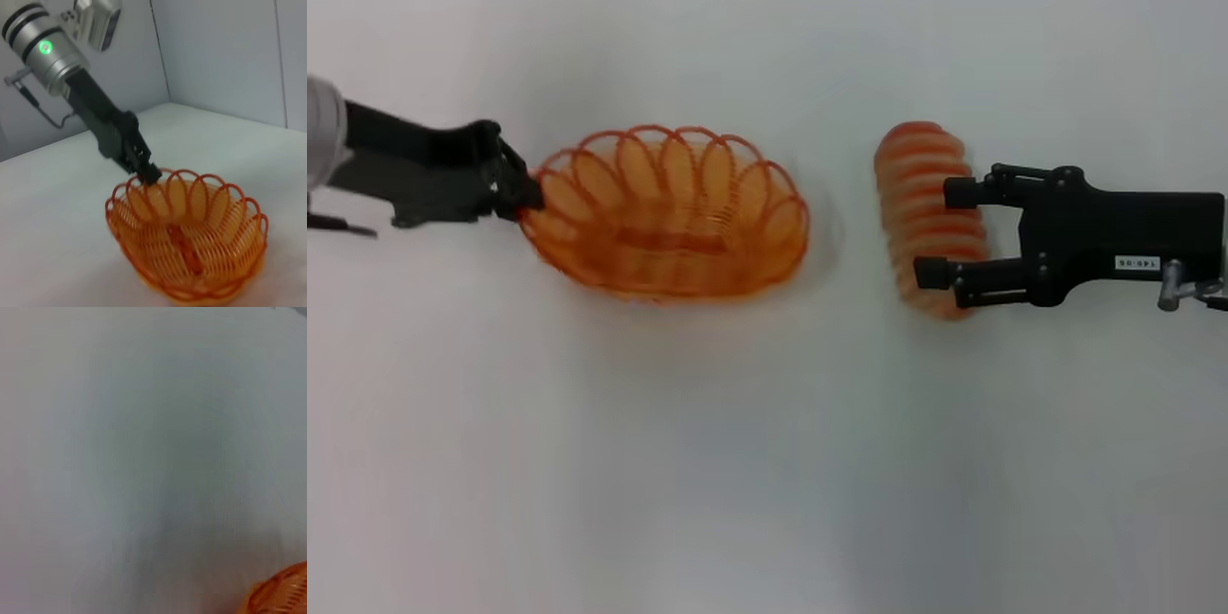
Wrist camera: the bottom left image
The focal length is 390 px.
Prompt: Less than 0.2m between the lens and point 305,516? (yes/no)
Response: No

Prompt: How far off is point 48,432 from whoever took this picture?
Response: 19.8cm, roughly.

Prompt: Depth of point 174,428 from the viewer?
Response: Approximately 24.8cm.

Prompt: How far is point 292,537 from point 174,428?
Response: Around 12.7cm.

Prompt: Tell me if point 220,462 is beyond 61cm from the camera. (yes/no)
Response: No

